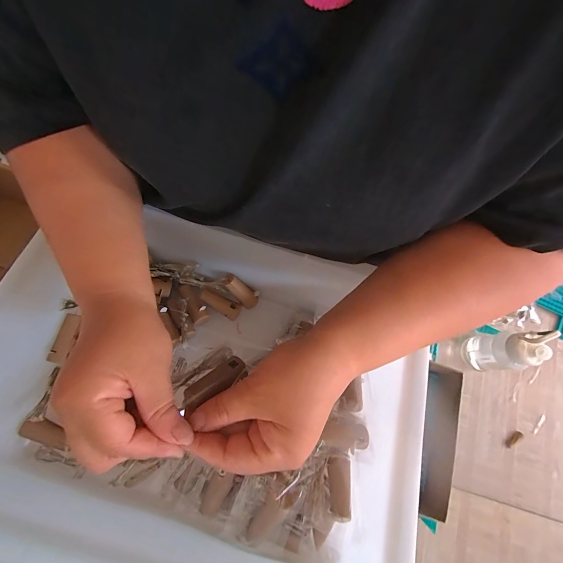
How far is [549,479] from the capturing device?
79.1 centimetres

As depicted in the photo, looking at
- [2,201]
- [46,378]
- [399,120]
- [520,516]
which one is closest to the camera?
[399,120]

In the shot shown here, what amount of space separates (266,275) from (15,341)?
0.245 meters

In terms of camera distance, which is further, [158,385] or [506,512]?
[506,512]

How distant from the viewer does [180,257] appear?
35.3cm

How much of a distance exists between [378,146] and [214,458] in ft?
0.703

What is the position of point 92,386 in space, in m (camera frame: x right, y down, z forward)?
(-0.109, 0.061, 0.175)

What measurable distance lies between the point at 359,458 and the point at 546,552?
85.4 cm

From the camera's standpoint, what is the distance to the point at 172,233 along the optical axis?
324 mm

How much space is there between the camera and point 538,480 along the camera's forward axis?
0.787m

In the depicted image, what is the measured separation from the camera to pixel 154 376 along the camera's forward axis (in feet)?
0.652

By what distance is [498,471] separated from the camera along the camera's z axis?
775 millimetres

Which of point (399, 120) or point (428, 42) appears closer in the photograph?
point (428, 42)

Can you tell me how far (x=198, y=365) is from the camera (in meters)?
0.249

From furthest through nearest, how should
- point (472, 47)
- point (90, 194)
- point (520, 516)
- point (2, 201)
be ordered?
point (520, 516), point (2, 201), point (90, 194), point (472, 47)

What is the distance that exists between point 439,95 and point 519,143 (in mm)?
55

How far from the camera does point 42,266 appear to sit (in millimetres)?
277

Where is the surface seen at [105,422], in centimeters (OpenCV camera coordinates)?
(-10.1, 8.1, 17.3)

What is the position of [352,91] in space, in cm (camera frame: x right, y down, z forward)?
(3.7, -9.9, 16.3)

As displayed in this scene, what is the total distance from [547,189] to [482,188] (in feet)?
0.115

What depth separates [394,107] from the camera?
165 mm

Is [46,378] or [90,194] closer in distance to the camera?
[90,194]

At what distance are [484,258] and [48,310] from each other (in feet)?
1.250
